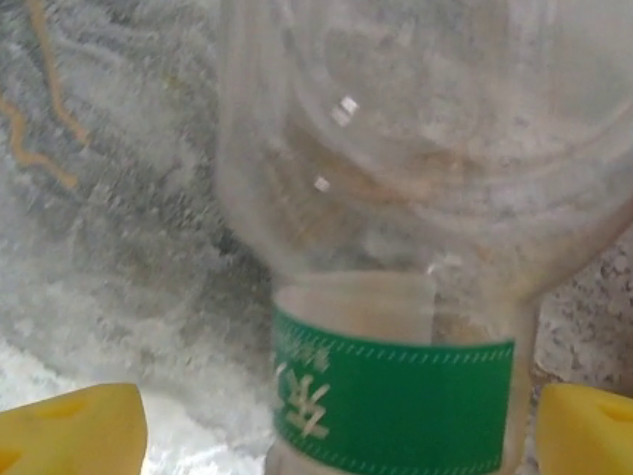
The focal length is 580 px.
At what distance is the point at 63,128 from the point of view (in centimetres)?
11.3

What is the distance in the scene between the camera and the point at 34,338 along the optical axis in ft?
0.391

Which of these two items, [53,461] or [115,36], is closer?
[53,461]

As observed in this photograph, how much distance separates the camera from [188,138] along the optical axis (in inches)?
4.51

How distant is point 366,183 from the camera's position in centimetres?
11.8

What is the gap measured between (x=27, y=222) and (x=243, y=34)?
57 millimetres

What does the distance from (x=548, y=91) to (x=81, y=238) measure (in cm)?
10.0

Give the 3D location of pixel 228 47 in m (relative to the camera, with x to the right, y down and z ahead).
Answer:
(-0.017, -0.037, 0.112)

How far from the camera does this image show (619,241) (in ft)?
0.402

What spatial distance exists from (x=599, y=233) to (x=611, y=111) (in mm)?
26

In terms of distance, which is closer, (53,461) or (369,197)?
(53,461)

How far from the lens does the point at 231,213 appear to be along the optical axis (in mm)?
117

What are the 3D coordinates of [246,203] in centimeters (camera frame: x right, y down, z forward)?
(-1.4, -0.7, 11.7)

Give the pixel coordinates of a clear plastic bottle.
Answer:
[442,66]

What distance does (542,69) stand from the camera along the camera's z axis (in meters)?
0.116

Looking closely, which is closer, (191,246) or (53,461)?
(53,461)

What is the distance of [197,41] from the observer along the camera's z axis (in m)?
0.112

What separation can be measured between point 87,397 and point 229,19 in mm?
72
